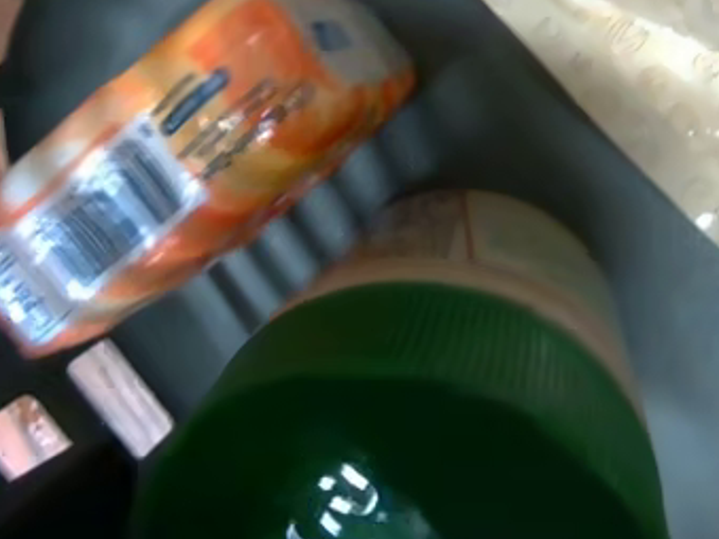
Measure the straight-line distance from the green lid at (399, 461) to pixel (628, 115). Report lengths in centimetres. Leave out the unit.

7.8

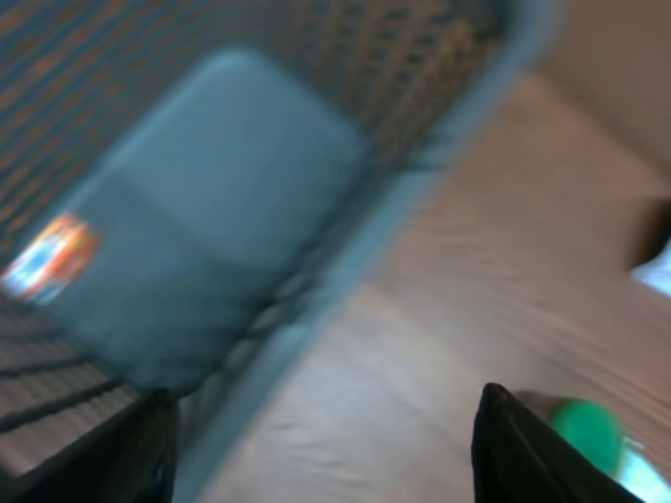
Measure the straight-line distance from pixel (534, 76) to the grey basket at (214, 182). Report lengths in centimetres. Leave out the unit.

44.7

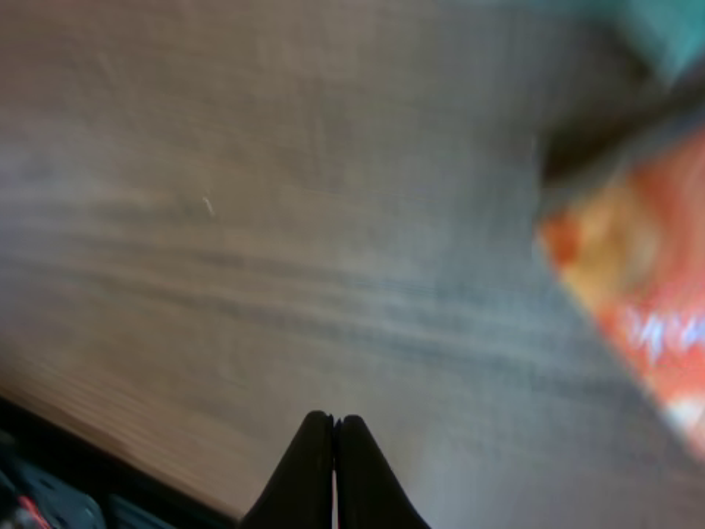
Measure the straight-line distance from the orange packet at (696, 279) to pixel (312, 274). Report lengths in centimetres. Leave out the unit.

11.3

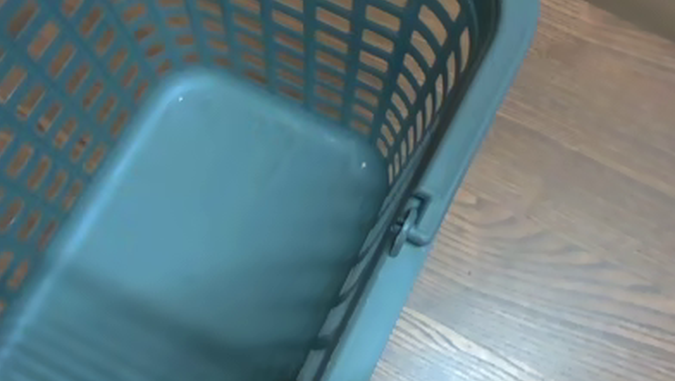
Measure the straight-line distance from pixel (198, 378) to the grey basket at (204, 266). Report lengths in centimetres. Leave out the unit.

9.3

